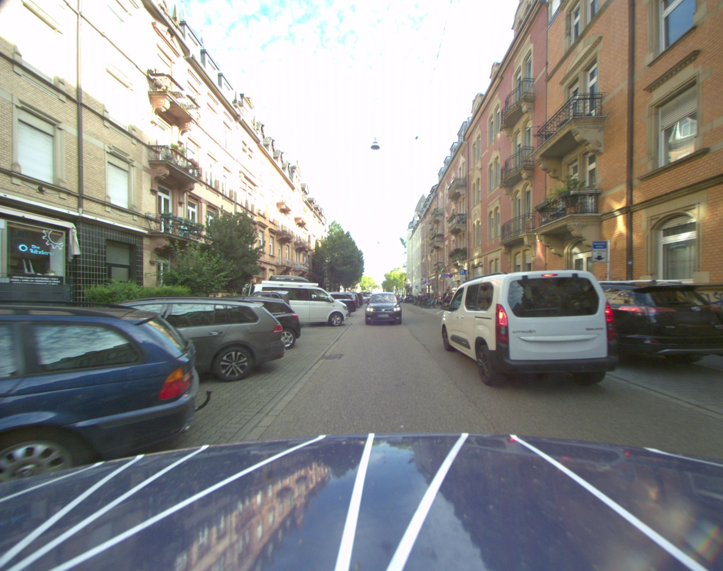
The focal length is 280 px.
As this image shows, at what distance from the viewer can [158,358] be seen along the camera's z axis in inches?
103

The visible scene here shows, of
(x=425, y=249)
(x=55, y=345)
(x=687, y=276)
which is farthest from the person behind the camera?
(x=425, y=249)

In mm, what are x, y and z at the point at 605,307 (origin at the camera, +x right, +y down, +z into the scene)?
(3502, 320, 3812)

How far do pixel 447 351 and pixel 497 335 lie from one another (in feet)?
10.1

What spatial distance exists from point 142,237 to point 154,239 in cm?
49

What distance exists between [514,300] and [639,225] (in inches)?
324

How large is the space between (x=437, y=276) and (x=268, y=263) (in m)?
22.6

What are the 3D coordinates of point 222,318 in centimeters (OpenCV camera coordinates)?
(-246, 60, 499)

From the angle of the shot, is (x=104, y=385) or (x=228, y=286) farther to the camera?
(x=228, y=286)

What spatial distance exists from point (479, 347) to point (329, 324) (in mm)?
9606

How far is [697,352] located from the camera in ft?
14.2

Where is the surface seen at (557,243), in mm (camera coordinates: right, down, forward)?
(8552, -1833, 11758)

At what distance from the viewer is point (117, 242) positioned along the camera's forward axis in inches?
506

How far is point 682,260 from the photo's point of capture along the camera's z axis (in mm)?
7710

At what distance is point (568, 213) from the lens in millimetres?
10171

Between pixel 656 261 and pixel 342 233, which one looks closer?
pixel 656 261

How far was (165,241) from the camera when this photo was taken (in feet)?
47.9

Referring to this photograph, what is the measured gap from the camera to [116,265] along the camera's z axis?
13.1 m

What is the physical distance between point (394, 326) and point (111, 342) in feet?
39.4

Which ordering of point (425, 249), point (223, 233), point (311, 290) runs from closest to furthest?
1. point (311, 290)
2. point (223, 233)
3. point (425, 249)

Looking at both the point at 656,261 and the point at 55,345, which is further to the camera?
the point at 656,261

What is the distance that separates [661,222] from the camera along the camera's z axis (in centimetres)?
776

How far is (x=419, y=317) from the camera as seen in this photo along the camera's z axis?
60.2 ft
